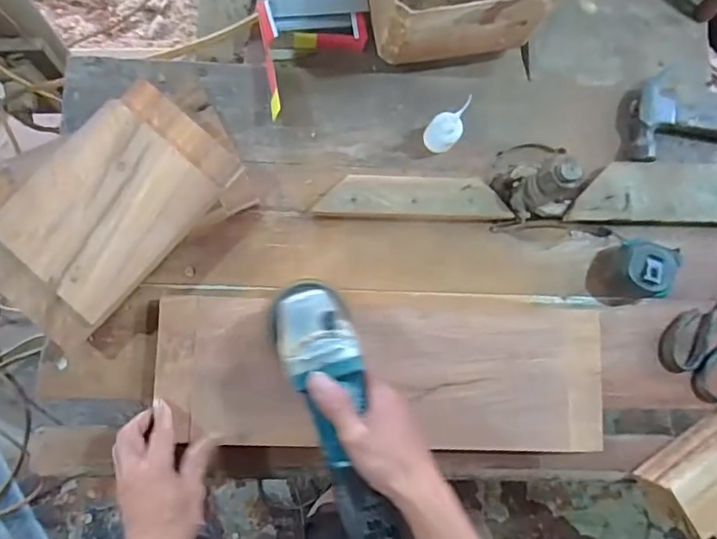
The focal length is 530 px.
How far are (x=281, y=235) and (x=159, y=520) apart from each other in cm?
31.8

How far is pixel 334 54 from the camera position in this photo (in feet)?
2.08

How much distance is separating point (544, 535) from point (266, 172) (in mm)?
1169

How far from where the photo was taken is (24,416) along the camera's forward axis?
1.17 m

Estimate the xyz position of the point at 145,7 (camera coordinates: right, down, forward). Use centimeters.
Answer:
(-64.6, -79.1, 155.3)

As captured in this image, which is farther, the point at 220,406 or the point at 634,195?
the point at 634,195

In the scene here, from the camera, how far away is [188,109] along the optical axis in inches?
23.43

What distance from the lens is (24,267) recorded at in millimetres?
519

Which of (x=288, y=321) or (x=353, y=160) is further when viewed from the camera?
(x=353, y=160)

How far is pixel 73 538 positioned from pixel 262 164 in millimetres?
1088

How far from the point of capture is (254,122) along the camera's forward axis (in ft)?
2.01

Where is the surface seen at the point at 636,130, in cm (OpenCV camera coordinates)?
(33.2, -16.7, 65.8)

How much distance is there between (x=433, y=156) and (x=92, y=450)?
515 mm

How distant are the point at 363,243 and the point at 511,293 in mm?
194

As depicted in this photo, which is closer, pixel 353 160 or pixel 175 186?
pixel 175 186

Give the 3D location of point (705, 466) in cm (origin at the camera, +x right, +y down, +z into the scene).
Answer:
(35.4, 20.1, 56.4)

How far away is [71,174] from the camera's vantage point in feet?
1.72

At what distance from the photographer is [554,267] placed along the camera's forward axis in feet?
2.13

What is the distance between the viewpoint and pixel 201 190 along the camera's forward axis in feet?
1.80

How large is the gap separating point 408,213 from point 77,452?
0.45m

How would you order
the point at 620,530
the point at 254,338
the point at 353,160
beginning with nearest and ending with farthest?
1. the point at 254,338
2. the point at 353,160
3. the point at 620,530

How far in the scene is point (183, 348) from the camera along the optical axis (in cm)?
54.9

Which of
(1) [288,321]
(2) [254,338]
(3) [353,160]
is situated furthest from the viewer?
(3) [353,160]
